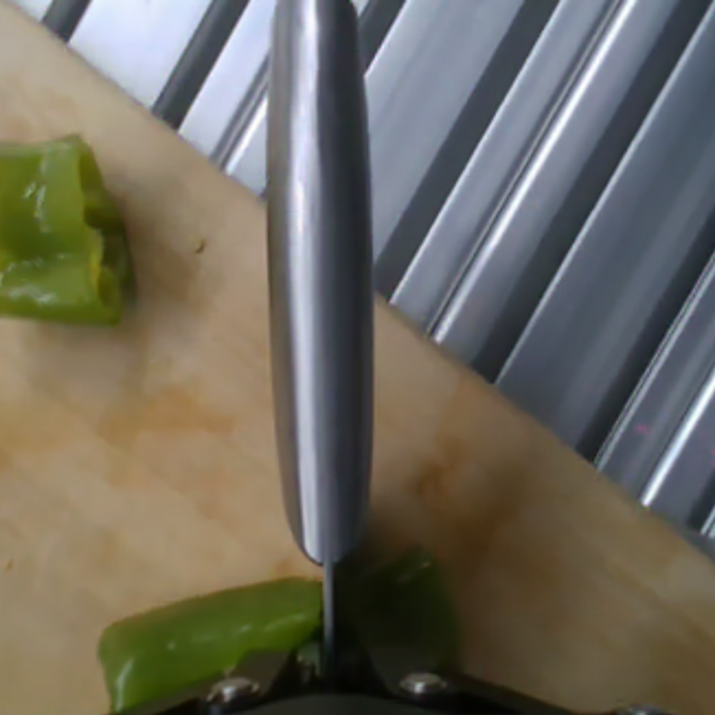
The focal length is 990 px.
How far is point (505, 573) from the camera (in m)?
0.280
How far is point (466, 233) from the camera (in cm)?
29.5
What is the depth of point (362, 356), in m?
0.155
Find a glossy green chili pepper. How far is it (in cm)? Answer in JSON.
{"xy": [53, 231], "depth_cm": 25.1}
